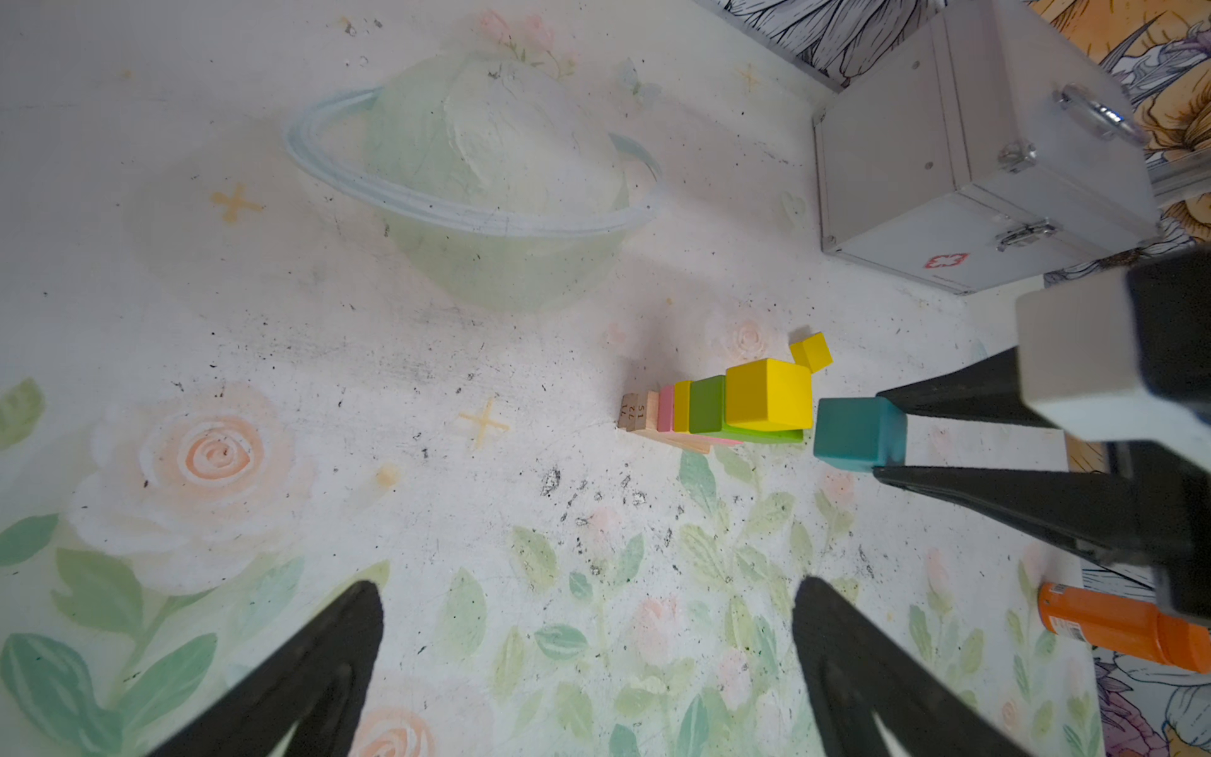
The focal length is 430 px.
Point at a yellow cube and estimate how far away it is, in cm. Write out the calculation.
Location: (767, 398)
Edges: (768, 359), (768, 430)
Span in pixels = 430 - 359 = 71 px
True span ~ 3.3 cm
Depth = focal length * true span / span in pixels = 430 * 3.3 / 71 = 20.0 cm
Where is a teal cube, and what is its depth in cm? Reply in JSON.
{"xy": [864, 424], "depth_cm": 20.2}
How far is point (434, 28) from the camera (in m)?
0.314
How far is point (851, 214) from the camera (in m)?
0.422
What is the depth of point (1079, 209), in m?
0.356
